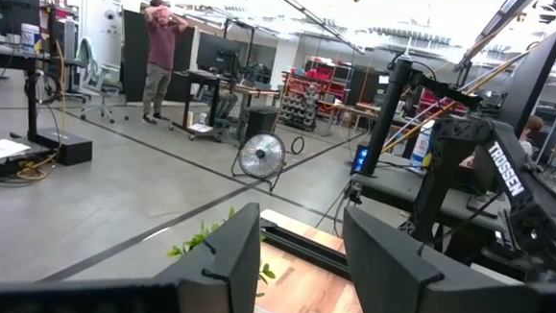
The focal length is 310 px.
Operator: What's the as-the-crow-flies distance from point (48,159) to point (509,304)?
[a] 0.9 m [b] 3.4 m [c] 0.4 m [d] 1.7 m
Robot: [b]
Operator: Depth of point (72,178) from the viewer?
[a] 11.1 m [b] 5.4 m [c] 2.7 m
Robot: [c]
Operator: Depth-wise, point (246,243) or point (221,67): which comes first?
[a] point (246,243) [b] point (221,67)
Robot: [a]
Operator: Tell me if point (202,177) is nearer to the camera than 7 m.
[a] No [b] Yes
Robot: [b]
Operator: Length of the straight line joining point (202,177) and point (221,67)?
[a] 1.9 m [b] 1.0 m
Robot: [a]
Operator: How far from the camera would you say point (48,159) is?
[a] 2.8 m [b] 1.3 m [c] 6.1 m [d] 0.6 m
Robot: [a]
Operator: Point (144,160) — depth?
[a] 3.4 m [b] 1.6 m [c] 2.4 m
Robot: [a]
